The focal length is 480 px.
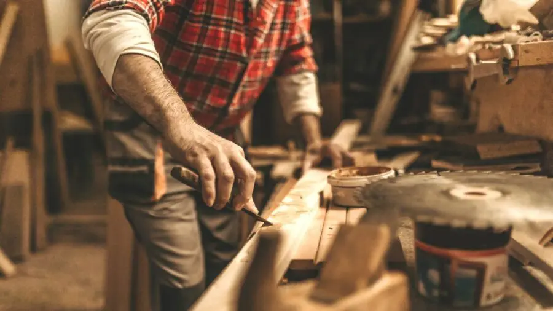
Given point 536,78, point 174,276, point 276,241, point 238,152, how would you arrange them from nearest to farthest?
point 276,241
point 238,152
point 536,78
point 174,276

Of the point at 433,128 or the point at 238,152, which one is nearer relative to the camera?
the point at 238,152

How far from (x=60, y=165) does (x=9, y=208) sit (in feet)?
2.28

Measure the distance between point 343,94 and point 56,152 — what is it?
281 cm

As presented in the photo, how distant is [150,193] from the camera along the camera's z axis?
166cm

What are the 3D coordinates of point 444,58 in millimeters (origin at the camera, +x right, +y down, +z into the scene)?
(766, -441, 2188)

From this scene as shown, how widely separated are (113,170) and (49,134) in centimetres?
263

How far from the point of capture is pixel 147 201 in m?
1.67

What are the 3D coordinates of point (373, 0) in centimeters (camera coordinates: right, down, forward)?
(100, -160, 494)

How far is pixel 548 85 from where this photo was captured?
1362 mm

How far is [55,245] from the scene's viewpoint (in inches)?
158

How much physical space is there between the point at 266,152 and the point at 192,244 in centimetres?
123

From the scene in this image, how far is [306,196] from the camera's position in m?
1.41

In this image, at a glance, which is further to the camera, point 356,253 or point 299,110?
point 299,110

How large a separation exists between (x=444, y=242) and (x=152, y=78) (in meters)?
0.76

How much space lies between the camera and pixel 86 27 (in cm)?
128

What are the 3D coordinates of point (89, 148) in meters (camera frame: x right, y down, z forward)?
(-2.25, -0.08, 5.77)

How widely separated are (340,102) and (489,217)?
3.45 m

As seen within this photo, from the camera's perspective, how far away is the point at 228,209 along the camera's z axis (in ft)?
6.53

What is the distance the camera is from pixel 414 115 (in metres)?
4.52

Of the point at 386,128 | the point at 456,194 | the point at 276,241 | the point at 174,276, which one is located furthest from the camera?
the point at 386,128

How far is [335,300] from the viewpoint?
603 mm

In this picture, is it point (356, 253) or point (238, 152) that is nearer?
point (356, 253)
